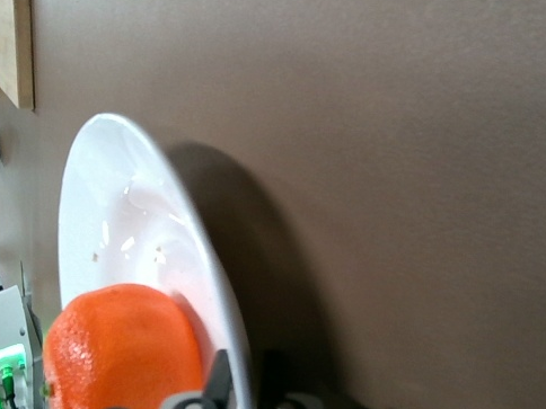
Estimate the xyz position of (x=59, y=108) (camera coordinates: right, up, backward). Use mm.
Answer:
(-192, 86, -397)

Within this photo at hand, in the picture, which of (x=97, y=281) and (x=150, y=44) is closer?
(x=150, y=44)

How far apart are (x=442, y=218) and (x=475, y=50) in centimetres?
3.6

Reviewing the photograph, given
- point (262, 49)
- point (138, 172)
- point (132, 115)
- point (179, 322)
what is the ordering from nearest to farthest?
point (262, 49) < point (179, 322) < point (138, 172) < point (132, 115)

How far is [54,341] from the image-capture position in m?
0.173

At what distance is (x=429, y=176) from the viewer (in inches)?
3.92

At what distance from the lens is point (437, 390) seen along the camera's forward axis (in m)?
0.101

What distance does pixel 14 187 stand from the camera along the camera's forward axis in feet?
2.345

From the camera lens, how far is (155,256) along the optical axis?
0.703 ft

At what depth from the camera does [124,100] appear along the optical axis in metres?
0.259

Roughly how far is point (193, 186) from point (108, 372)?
0.082 meters

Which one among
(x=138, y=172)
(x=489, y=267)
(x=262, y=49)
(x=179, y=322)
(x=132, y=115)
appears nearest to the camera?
(x=489, y=267)

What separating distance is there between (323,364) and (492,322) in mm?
59

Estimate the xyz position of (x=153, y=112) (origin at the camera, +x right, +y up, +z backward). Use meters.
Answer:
(-0.060, 0.047, -0.223)

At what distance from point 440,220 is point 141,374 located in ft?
0.405

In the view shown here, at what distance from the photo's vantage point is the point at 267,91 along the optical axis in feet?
0.478

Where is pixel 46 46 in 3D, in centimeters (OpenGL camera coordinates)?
(-21.4, 14.9, -42.0)

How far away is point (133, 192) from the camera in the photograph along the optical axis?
8.40 inches

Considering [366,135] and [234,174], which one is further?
[234,174]

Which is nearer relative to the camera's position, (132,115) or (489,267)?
(489,267)

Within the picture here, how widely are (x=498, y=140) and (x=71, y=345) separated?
15.9 centimetres

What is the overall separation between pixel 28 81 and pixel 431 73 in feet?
1.686

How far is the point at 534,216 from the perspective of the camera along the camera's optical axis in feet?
0.268
